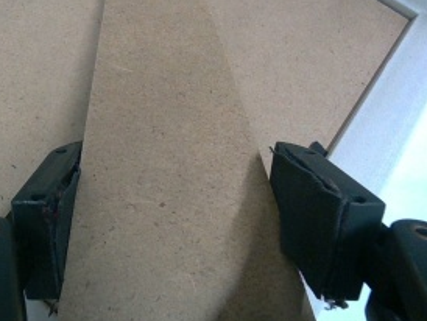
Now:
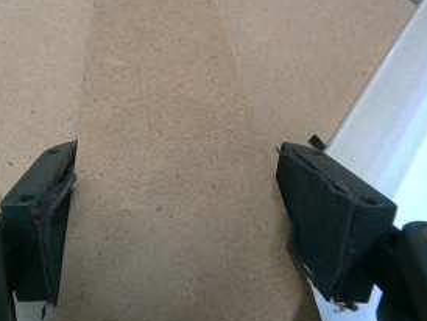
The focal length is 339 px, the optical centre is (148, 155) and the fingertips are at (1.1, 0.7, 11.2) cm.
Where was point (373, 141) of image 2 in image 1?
[375, 147]
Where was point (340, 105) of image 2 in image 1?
[340, 113]
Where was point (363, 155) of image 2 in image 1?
[366, 160]
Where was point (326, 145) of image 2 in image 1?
[328, 151]
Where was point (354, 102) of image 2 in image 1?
[354, 110]
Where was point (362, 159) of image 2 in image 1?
[365, 165]
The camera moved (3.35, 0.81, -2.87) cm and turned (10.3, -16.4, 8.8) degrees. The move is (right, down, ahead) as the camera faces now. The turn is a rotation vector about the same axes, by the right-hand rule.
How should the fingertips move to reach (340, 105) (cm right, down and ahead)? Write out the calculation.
Same point in image 1: (340, 113)
Lens distortion: small
Corrected for the turn = (340, 113) rotated by (-10.3, 16.4, -8.8) degrees = (486, 128)
Shift in x = 486 - 340 = 146 px
Pixels from centre = 486 - 148 = 338 px
Depth = (focal length * move right - pixels from centre * move ahead) / shift = (339 * 3.35 - 338 * (-2.87)) / 146 = (1135.65 - (-970.06)) / 146 = 2105.71 / 146 = 14.4 cm
Right of the camera = (x - centre x) * depth / focal length = (340 - 148) * 14.4 / 339 = 8.2 cm
Down from the camera = (y - centre y) * depth / focal length = (105 - 155) * 14.4 / 339 = -2.1 cm
Offset = (right, down, depth) - fingertips = (8.2, -2.1, 14.4) - (1.1, 0.7, 11.2) = (7.1, -2.8, 3.2) cm
Would closing now pinch that exact spot? no
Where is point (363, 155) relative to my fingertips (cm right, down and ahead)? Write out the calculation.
Same point in image 1: (366, 160)
Lens distortion: small
Corrected for the turn = (366, 160) rotated by (-10.3, 16.4, -8.8) degrees = (547, 179)
Shift in x = 547 - 363 = 184 px
Pixels from centre = 547 - 148 = 399 px
Depth = (focal length * move right - pixels from centre * move ahead) / shift = (339 * 3.35 - 399 * (-2.87)) / 184 = (1135.65 - (-1145.13)) / 184 = 2280.78 / 184 = 12.4 cm
Right of the camera = (x - centre x) * depth / focal length = (363 - 148) * 12.4 / 339 = 7.9 cm
Down from the camera = (y - centre y) * depth / focal length = (155 - 155) * 12.4 / 339 = 0.0 cm
Offset = (right, down, depth) - fingertips = (7.9, 0.0, 12.4) - (1.1, 0.7, 11.2) = (6.8, -0.7, 1.2) cm
Would closing now pinch that exact spot? no
